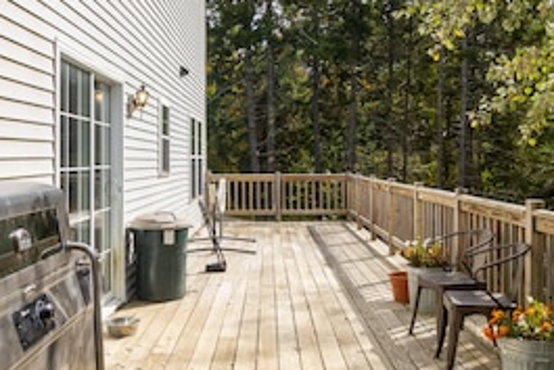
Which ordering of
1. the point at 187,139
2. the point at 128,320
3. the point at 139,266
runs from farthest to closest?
the point at 187,139 → the point at 139,266 → the point at 128,320

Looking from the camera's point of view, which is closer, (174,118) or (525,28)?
(174,118)

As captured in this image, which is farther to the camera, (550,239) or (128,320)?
(128,320)

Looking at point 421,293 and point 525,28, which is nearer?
point 421,293

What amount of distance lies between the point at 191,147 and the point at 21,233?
990cm

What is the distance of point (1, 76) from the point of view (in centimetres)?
351

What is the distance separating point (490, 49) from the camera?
61.7ft

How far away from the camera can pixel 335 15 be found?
20.6 meters

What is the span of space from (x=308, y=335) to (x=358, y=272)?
2.73m

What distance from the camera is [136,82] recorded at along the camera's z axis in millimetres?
7053

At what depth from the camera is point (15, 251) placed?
2.00 m

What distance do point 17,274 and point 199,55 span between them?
11685mm

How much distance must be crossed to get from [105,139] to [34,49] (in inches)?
78.9

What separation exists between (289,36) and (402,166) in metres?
5.82

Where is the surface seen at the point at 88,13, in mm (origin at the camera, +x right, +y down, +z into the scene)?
(-1507, -1371, 5220)

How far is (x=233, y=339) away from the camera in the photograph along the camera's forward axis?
5.00 metres

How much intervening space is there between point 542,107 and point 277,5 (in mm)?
17333

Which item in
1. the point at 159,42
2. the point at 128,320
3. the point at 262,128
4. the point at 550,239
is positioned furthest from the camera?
the point at 262,128

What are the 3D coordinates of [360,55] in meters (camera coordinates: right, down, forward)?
(2.61, -4.11, 20.90)

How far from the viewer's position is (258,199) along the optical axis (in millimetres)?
14660

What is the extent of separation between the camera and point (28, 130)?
3942 mm

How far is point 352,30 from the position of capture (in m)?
20.6

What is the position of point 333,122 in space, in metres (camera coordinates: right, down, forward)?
(1.92, -2.19, 22.98)
